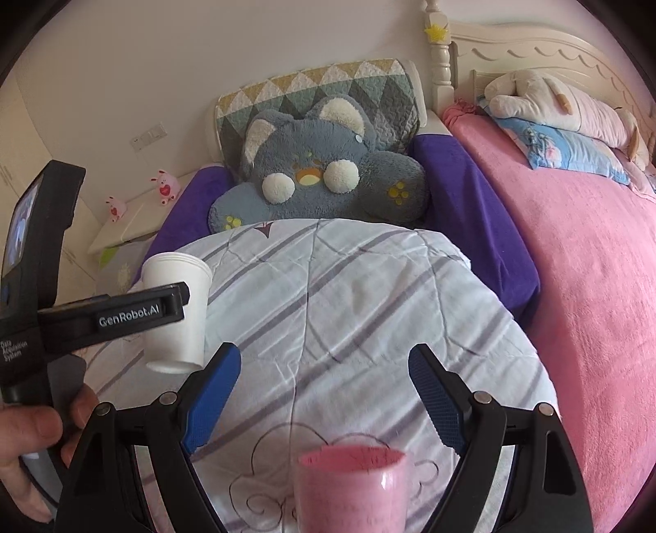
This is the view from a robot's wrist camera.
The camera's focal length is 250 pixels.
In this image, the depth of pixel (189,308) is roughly 7.4 inches.
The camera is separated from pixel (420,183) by 21.5 inches.
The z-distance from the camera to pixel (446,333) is 6.5 inches.
